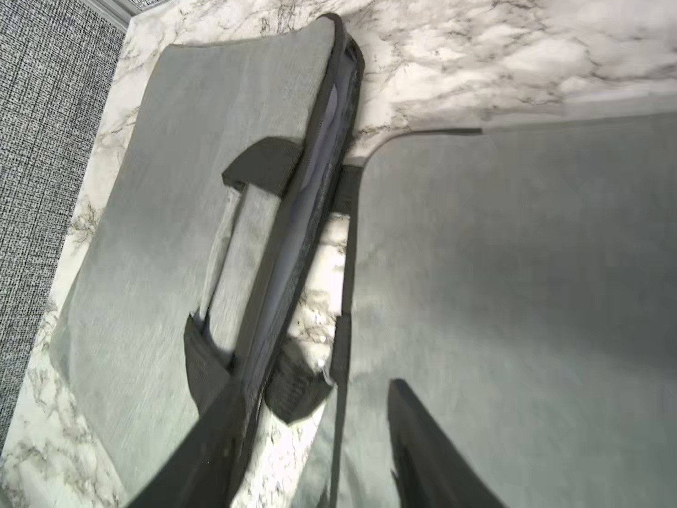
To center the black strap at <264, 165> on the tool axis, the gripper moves 3.9 centimeters to the left and 3.0 centimeters up.
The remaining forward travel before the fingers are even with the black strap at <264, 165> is 14.5 centimeters.
